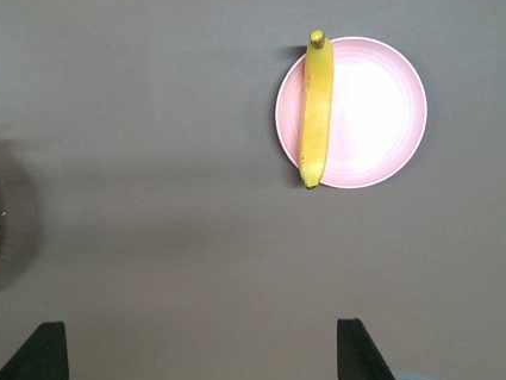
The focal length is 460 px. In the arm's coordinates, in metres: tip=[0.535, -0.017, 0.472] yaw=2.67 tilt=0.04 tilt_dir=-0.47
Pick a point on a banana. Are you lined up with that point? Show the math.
Banana: at (318, 63)
Where the gripper would land: (236, 163)
Offset right in the image ~ 0.102 m
Offset up in the image ~ 0.128 m
Image right, in the arm's axes = (cos(yaw), sin(yaw)) = (cos(2.67), sin(2.67)) = (-0.891, 0.454)
Image up, in the arm's axes = (-sin(yaw), cos(yaw)) = (-0.454, -0.891)
Move = offset right * image right + offset up * image up = 0.102 * (-0.891, 0.454) + 0.128 * (-0.454, -0.891) = (-0.149, -0.068) m
New position = tip + move = (0.535, -0.017) + (-0.149, -0.068) = (0.386, -0.085) m
Distance to move = sqrt((-0.149)**2 + (-0.068)**2) = 0.164 m
Lined up (within 0.02 m)? 0.164 >= 0.02, so no
